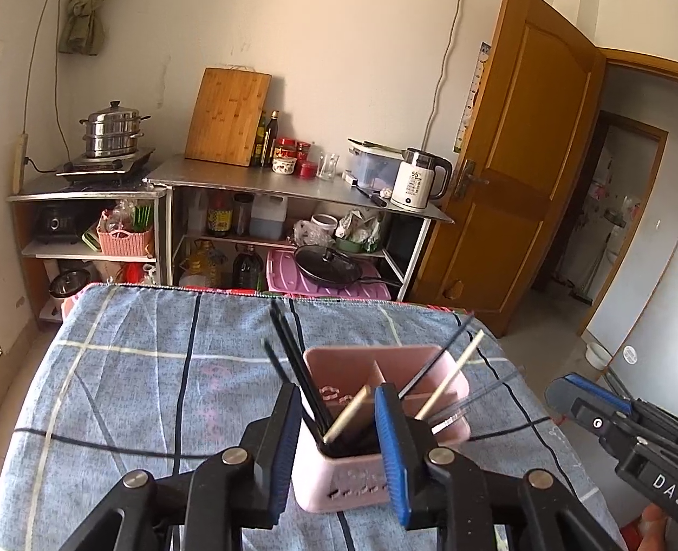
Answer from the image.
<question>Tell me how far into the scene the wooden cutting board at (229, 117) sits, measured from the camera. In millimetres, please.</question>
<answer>1306 mm</answer>
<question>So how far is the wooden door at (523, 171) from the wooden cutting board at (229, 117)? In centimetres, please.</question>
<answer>139.6 cm</answer>
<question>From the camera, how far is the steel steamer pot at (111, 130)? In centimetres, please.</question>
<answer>96.4 cm</answer>
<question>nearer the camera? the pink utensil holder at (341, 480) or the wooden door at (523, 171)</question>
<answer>The pink utensil holder</answer>
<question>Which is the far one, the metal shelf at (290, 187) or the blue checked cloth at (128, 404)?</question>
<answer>The metal shelf</answer>
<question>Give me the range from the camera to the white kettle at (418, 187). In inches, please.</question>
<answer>48.9 in</answer>
